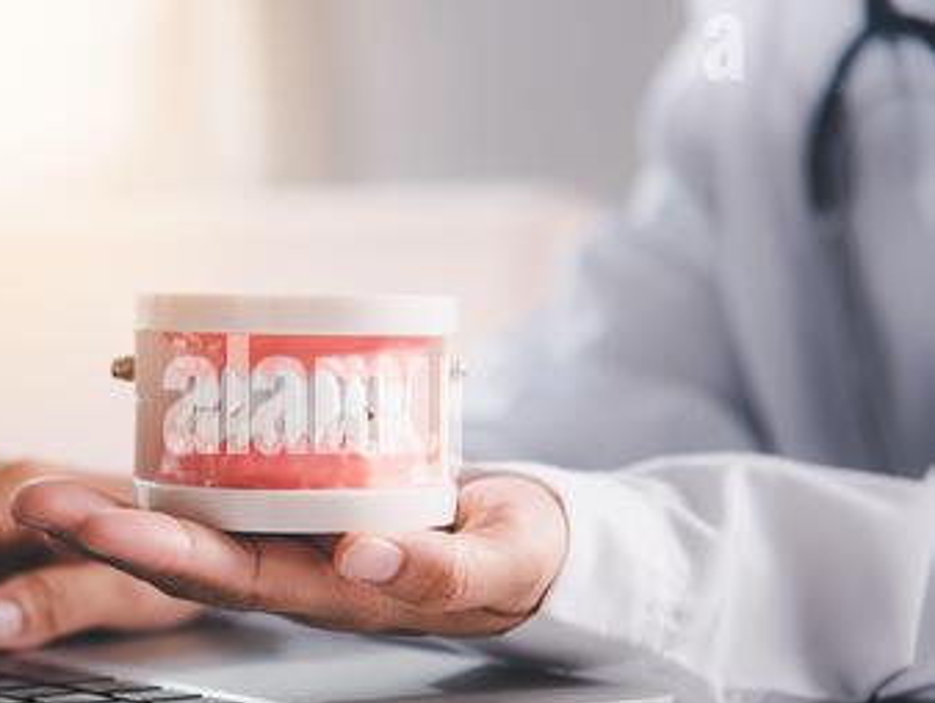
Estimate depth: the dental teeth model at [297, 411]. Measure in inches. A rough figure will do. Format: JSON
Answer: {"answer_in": 31}
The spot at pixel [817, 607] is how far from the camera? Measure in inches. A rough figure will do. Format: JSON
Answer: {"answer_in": 37}
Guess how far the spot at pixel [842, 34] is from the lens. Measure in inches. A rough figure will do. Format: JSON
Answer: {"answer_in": 44}
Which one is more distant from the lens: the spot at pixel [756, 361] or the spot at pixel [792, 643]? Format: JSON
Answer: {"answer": "spot at pixel [756, 361]"}
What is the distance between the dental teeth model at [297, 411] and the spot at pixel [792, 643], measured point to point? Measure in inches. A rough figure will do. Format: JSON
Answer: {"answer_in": 8}
